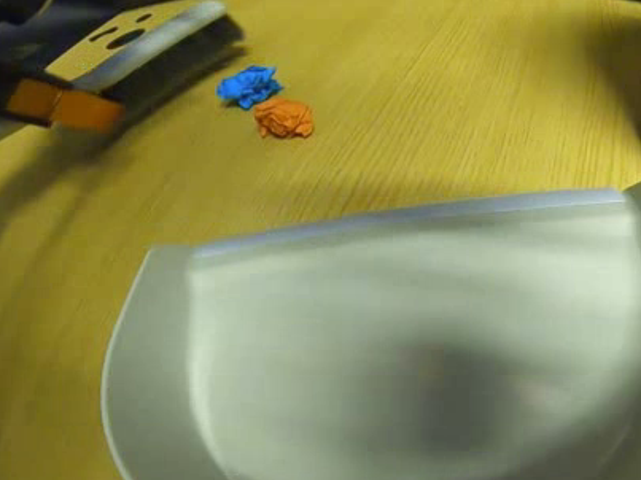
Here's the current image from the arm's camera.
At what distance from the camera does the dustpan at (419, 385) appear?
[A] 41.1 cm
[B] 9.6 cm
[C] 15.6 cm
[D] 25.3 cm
C

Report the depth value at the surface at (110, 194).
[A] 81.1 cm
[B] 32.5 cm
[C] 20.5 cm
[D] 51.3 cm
B

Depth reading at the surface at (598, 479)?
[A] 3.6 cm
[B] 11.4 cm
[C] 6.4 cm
B

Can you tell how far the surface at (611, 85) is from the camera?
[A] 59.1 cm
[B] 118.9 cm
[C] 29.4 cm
C

